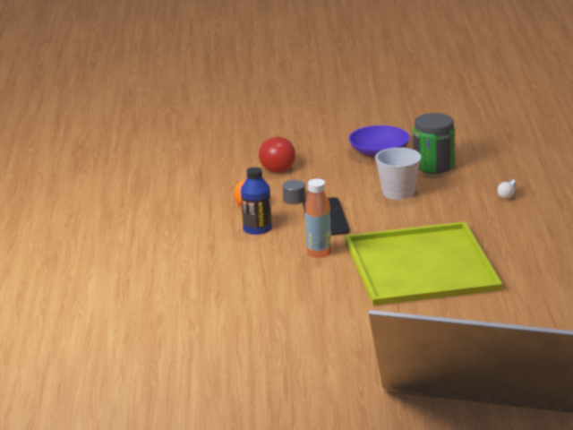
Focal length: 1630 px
camera depth of the bowl near 378,139	3.50 metres
camera depth of the laptop near 474,360	2.50 metres
camera depth of the cylinder near 294,192	3.24 metres
camera depth of the bottle near 318,220	3.01 metres
camera depth of the spot at 387,152	3.28 metres
